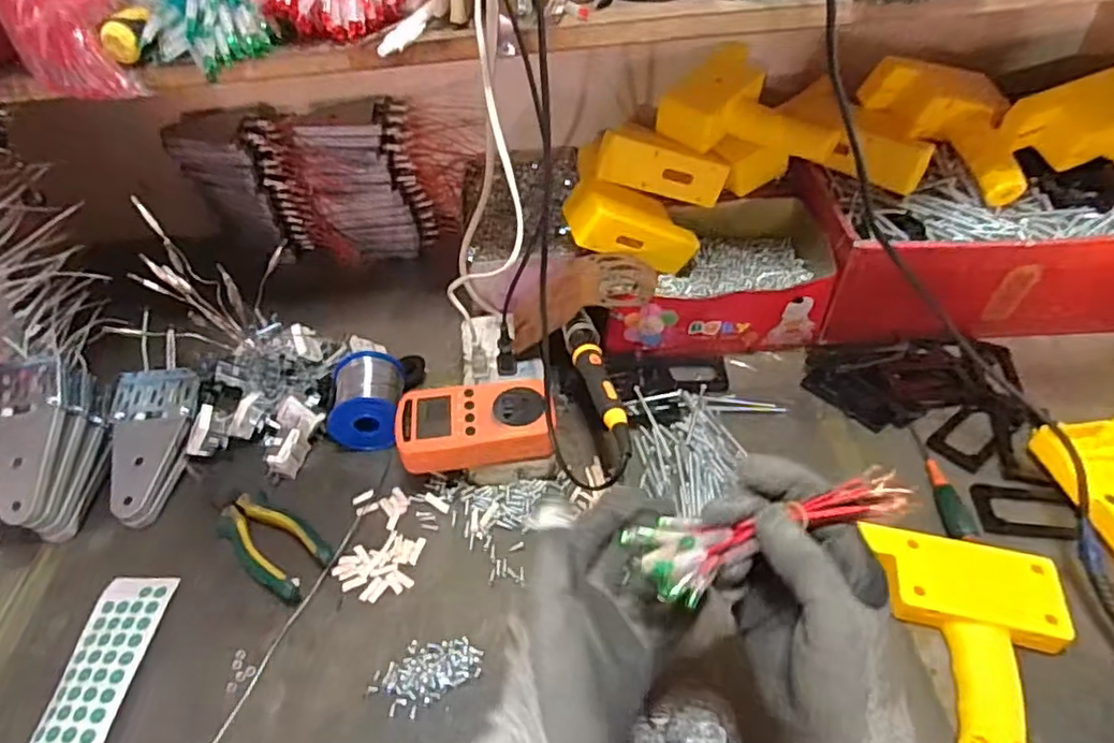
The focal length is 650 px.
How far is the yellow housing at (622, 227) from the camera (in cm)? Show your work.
Edge pixels: (563, 206), (698, 248)
Physical span ~ 13.8 cm
Span in the image = sqrt((698 - 563)**2 + (248 - 206)**2) = 141 px
Depth = focal length * physical span / span in the image = 650 * 13.8 / 141 = 63.6 cm
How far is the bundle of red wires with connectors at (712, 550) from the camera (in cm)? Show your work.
Edge pixels: (632, 565), (910, 502)
Physical span ~ 13.7 cm
Span in the image = sqrt((910 - 632)**2 + (565 - 502)**2) = 285 px
Depth = focal length * physical span / span in the image = 650 * 13.7 / 285 = 31.2 cm
